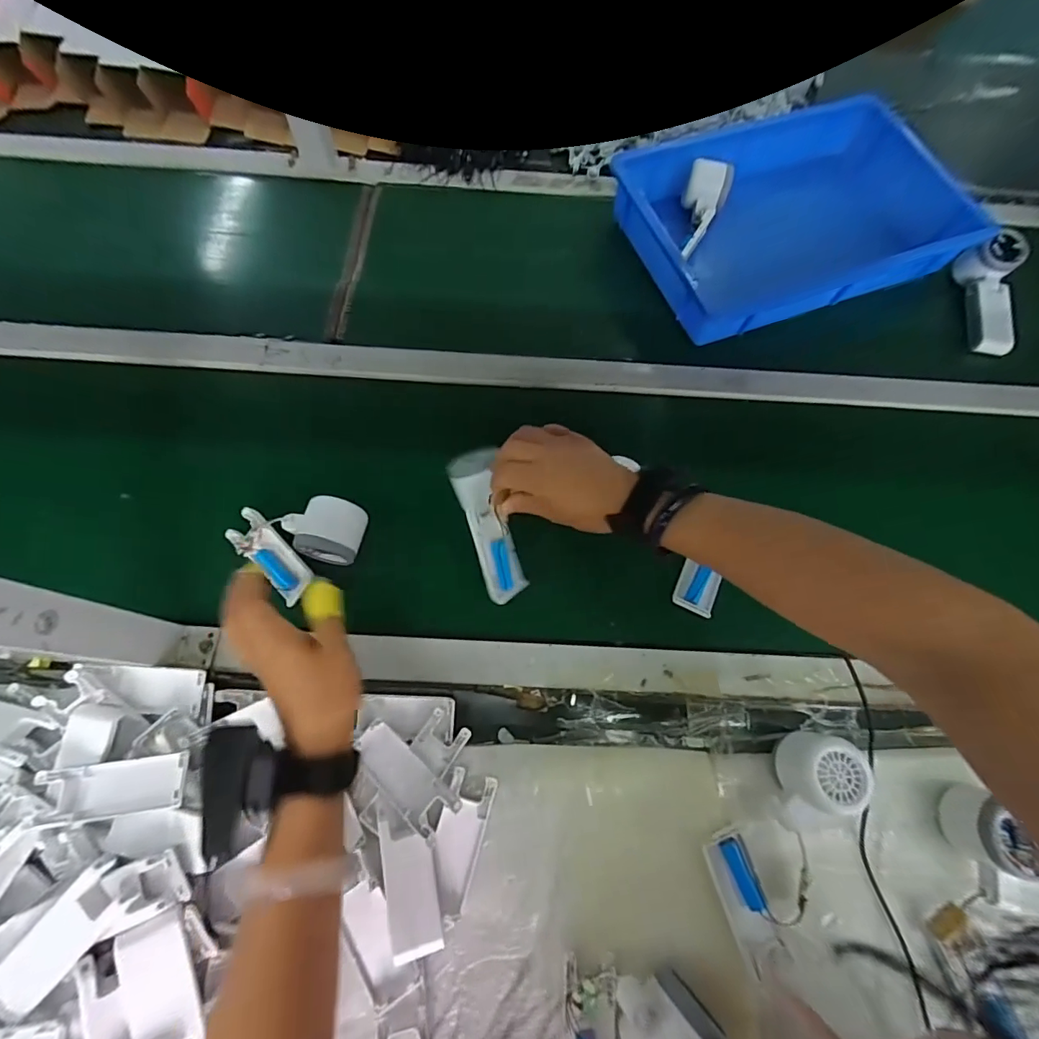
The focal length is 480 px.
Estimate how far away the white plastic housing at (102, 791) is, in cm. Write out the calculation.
Edges: (35, 783), (188, 758)
Real span ≈ 12.4 cm
Apparent span = √((188 − 35)² + (783 − 758)²) = 155 px
Depth = focal length × real span / apparent span = 480 × 12.4 / 155 = 38.4 cm
